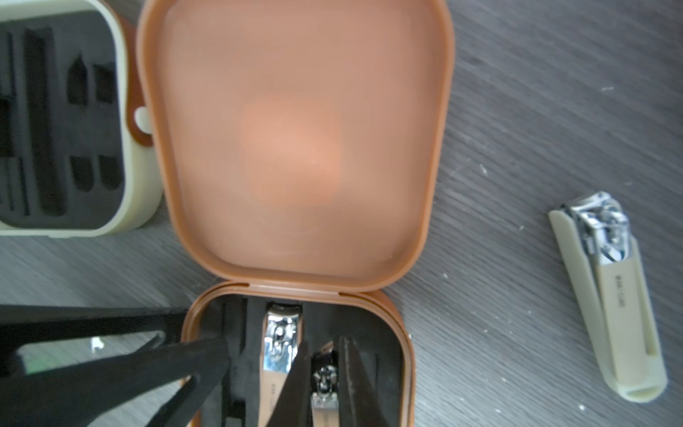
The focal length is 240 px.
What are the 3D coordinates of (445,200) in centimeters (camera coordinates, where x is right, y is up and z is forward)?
(5.3, 0.6, 11.2)

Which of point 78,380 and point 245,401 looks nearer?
point 78,380

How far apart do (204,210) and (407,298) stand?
100 mm

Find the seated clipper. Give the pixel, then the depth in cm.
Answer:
[281,344], 10.6 cm

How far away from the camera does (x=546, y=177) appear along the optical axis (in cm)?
10.6

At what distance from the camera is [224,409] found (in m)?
0.112

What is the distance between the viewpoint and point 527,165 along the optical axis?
106mm

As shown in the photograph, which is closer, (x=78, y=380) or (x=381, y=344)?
(x=78, y=380)

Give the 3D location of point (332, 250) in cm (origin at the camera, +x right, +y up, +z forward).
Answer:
(0.0, -1.4, 9.7)

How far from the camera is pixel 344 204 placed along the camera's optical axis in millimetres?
91

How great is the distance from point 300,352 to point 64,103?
16.5 cm

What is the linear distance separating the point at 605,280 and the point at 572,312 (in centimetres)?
2.2

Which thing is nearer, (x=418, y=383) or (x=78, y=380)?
(x=78, y=380)

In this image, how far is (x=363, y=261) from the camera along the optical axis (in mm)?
96

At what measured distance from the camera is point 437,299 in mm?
116

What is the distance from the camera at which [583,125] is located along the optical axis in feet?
0.336

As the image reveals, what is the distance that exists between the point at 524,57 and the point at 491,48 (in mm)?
14

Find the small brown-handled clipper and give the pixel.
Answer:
(324, 380)

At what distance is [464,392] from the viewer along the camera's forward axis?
0.386ft
